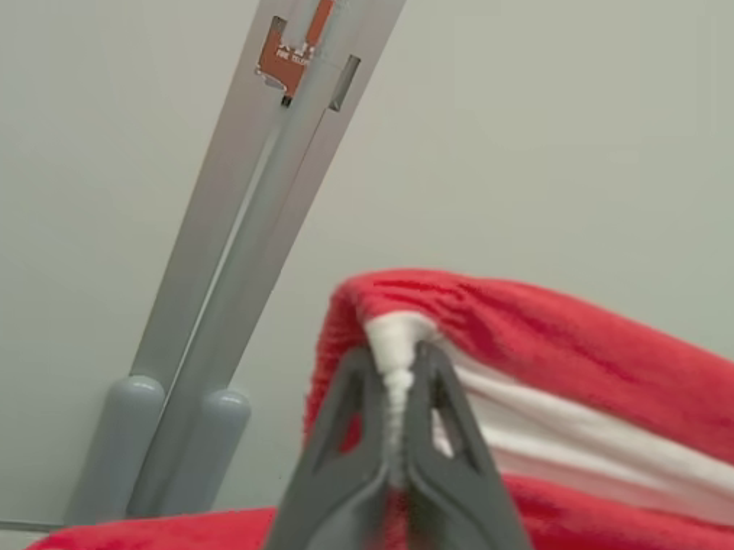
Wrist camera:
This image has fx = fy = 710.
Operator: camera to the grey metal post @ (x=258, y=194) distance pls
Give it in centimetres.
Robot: 46.4 centimetres
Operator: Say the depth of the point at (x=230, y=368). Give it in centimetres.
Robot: 52.3 centimetres
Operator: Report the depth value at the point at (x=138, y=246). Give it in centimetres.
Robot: 46.1 centimetres
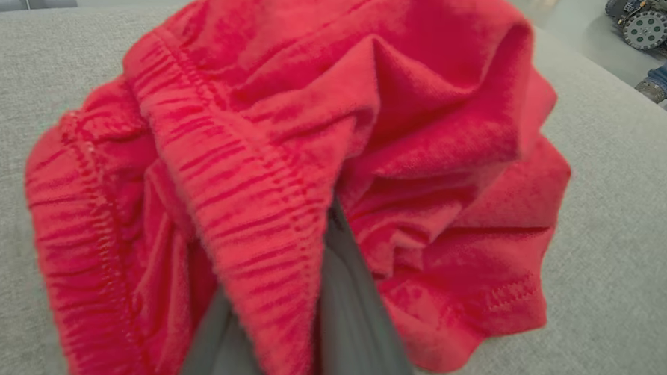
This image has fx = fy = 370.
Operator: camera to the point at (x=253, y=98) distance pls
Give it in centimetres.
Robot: 8.3 centimetres
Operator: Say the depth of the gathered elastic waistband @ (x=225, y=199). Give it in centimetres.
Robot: 6.7 centimetres
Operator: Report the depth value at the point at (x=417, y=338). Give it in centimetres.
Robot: 13.4 centimetres
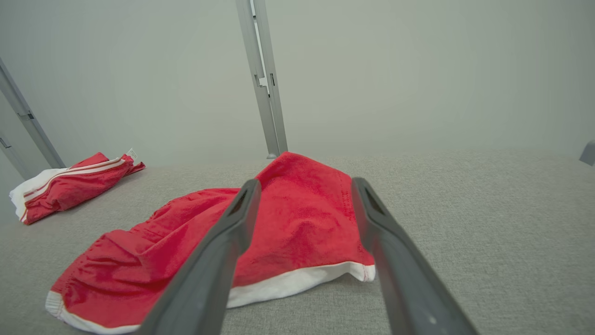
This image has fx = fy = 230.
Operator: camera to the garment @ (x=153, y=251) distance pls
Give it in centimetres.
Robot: 20.7 centimetres
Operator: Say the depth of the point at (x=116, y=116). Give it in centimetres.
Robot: 83.9 centimetres
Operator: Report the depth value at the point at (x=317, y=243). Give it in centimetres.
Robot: 20.4 centimetres
